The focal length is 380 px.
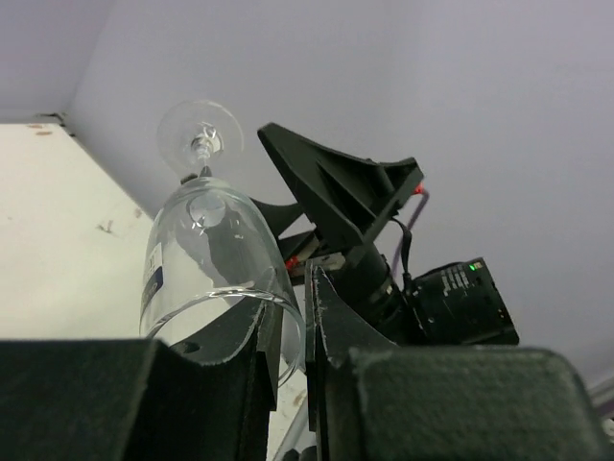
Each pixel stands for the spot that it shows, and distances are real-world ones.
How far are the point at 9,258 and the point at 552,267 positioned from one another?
30.09 inches

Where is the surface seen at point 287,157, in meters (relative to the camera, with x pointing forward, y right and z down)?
(0.195, -0.013, -0.040)

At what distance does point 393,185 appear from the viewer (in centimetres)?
24.9

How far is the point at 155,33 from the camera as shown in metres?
0.664

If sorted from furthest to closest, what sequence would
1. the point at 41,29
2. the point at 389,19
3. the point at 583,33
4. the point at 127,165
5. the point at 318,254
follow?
the point at 127,165, the point at 41,29, the point at 389,19, the point at 583,33, the point at 318,254

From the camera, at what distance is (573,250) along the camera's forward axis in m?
0.546

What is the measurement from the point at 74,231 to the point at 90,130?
0.978 feet

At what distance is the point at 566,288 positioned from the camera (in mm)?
564

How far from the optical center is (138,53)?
2.248ft

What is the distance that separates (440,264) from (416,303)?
0.366 meters

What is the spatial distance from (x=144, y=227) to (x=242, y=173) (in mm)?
206

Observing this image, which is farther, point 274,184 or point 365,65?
point 274,184

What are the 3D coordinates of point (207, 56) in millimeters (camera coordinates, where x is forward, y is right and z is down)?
(647, -183, -308)

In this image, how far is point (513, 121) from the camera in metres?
0.523

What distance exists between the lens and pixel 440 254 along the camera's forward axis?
61.1cm

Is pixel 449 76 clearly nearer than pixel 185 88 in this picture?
Yes

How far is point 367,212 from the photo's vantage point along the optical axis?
0.707 feet

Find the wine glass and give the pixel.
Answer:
(215, 255)
